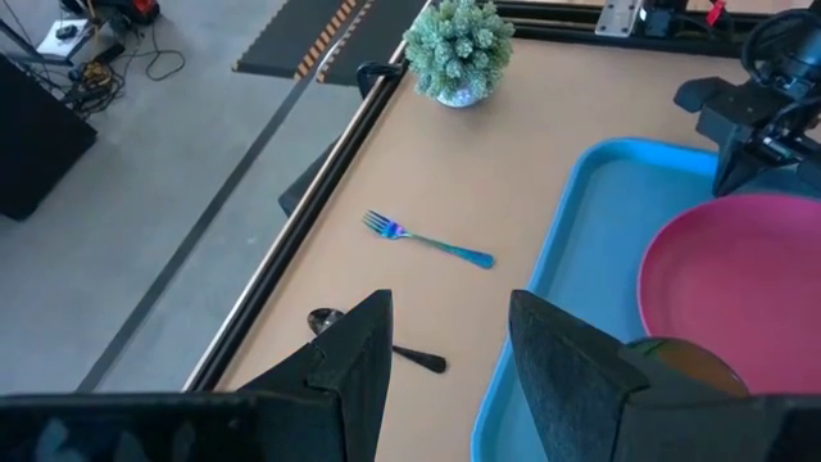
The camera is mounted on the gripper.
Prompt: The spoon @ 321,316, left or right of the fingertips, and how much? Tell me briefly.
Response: The arm's lateral step to align the jaws with the spoon @ 321,316 is 12.3 cm left.

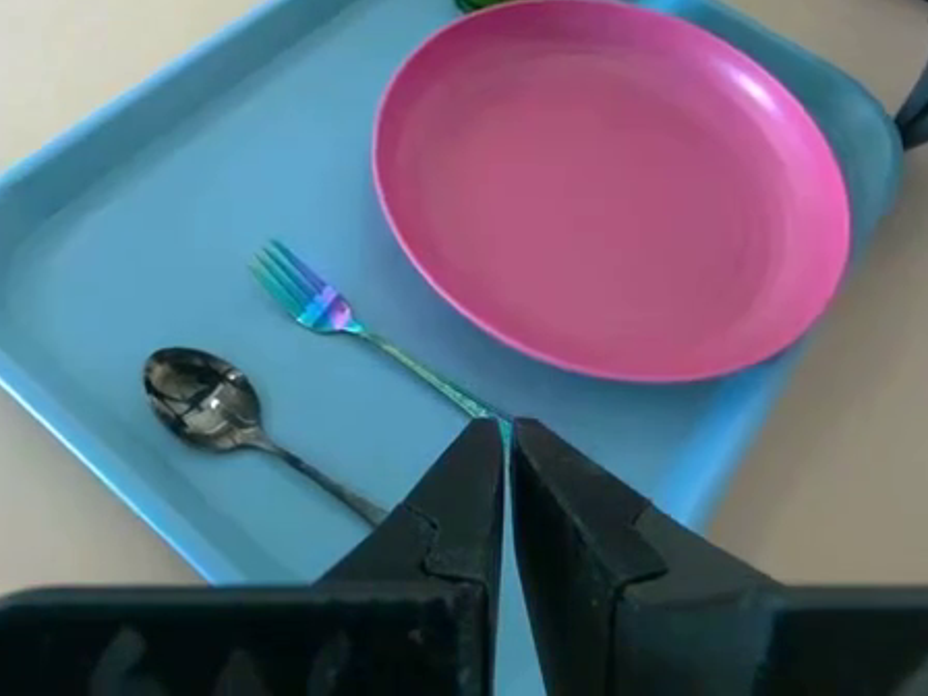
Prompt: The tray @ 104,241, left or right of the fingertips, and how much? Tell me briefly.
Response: The arm's lateral step to align the jaws with the tray @ 104,241 is 18.1 cm left.

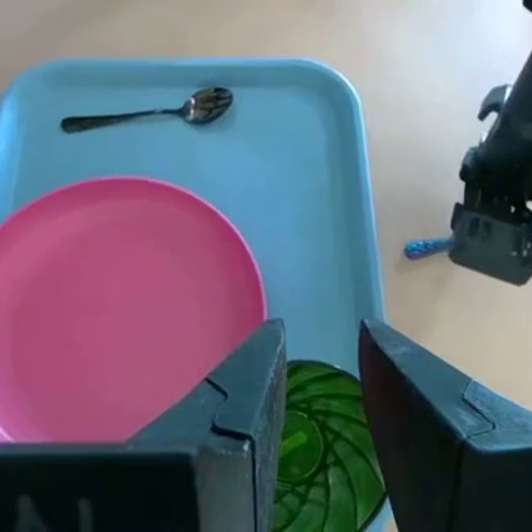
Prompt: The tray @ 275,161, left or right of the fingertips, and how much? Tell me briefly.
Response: The arm's lateral step to align the jaws with the tray @ 275,161 is 2.1 cm left.

